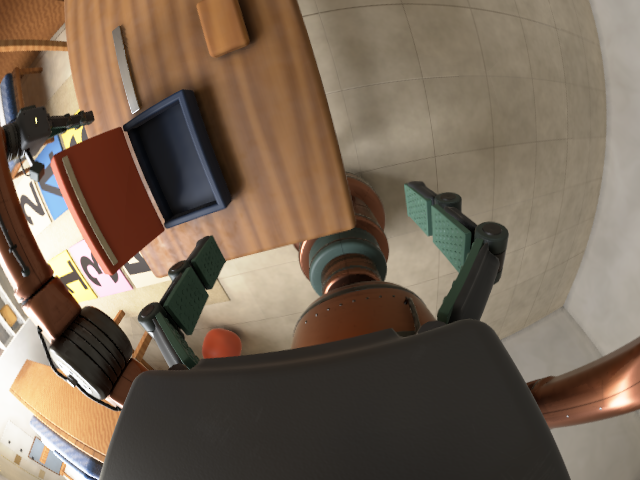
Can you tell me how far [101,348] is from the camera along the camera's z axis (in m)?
0.199

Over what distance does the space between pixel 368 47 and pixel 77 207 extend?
131.7 cm

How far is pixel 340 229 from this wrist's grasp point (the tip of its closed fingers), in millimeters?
404

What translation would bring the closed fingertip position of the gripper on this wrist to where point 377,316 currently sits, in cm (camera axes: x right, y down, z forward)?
(12.1, 16.2, 29.7)

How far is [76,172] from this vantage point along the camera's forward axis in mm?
283

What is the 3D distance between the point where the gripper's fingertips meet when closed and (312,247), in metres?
0.801

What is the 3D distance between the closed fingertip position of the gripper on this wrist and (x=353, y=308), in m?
0.380

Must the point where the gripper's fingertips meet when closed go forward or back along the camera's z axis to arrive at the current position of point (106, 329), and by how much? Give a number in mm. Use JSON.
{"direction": "forward", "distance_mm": 49}

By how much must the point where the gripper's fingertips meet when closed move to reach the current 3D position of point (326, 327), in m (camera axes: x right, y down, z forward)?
(0.021, 0.189, 0.315)

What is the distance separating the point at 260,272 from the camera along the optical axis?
1.598m

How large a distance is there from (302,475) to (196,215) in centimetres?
52.9

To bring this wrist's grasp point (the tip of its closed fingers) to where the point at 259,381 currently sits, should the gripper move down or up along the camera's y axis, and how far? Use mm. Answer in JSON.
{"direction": "down", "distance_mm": 39}

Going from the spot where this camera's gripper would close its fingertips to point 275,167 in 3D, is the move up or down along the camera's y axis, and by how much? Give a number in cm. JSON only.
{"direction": "up", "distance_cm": 13.8}

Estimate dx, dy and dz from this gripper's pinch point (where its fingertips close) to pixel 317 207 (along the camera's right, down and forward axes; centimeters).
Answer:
(0.2, -6.0, 37.0)

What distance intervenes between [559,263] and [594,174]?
3.345 ft

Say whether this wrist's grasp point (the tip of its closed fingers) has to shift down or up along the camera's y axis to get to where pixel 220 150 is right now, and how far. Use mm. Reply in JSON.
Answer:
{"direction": "up", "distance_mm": 174}

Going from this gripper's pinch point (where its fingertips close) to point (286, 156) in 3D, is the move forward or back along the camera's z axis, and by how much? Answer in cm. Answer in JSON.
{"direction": "forward", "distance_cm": 31.1}

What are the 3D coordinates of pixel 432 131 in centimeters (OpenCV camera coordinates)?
(62.3, -60.1, 119.3)

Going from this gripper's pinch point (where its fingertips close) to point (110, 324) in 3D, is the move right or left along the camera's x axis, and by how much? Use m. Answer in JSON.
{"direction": "left", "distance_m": 0.262}

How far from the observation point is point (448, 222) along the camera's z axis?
0.351 ft
